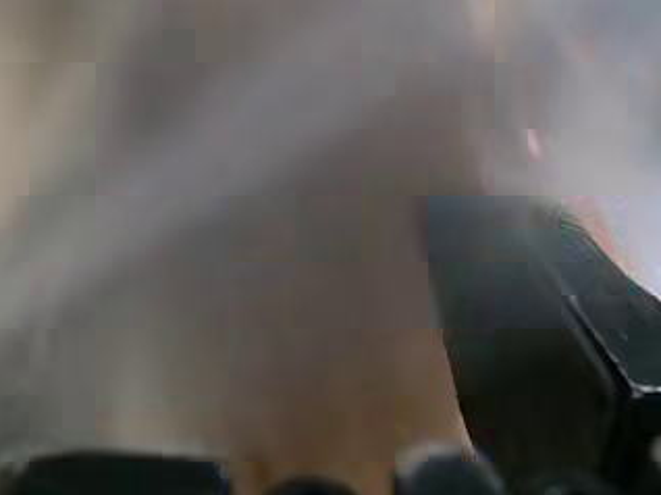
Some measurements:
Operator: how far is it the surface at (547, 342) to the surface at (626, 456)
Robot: about 1.1 cm
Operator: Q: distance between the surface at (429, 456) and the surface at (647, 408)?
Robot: about 2.1 cm
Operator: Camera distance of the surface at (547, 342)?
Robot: about 8.0 cm
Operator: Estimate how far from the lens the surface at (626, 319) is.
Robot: about 8.0 cm
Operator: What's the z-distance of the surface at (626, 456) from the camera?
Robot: about 7.6 cm
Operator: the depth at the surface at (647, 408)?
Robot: about 7.5 cm
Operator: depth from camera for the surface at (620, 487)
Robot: about 7.3 cm
